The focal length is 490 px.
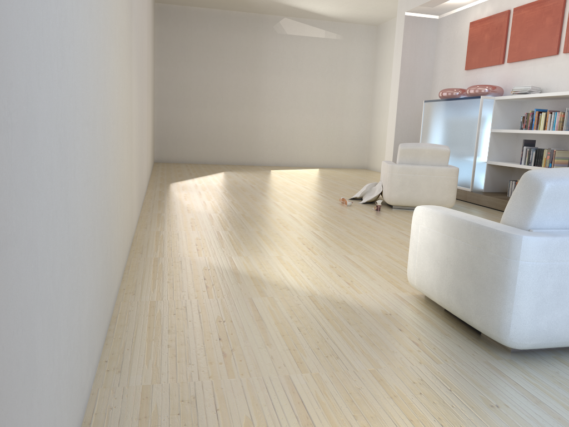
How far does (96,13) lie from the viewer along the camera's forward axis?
1.84m

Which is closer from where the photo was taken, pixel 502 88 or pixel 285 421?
pixel 285 421

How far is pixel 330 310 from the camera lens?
2.68 m

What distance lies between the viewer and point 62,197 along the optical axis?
1.25 meters

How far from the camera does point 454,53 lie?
8.99 metres

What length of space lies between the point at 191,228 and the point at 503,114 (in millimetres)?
5127

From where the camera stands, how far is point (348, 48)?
12.3 m

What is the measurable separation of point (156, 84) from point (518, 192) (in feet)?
34.1

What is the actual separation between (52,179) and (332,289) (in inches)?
84.3

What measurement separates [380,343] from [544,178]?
1030 millimetres

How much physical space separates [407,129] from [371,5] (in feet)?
9.29

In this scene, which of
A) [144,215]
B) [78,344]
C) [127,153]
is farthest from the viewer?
[144,215]

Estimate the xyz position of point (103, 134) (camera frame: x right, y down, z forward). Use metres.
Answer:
(-0.76, -0.33, 2.05)

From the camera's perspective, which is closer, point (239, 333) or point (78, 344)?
point (78, 344)

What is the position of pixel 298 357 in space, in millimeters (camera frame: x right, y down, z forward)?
(58, 616, 2114)

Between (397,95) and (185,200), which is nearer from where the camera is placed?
(185,200)

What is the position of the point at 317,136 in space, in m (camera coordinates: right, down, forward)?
(0.84, -1.95, 12.50)

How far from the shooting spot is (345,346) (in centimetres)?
225

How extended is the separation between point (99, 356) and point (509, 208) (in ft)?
6.33

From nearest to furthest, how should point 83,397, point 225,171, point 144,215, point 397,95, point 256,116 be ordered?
1. point 83,397
2. point 144,215
3. point 397,95
4. point 225,171
5. point 256,116

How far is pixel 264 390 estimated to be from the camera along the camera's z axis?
6.03 ft

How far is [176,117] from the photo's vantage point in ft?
38.2

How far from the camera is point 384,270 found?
3.51m
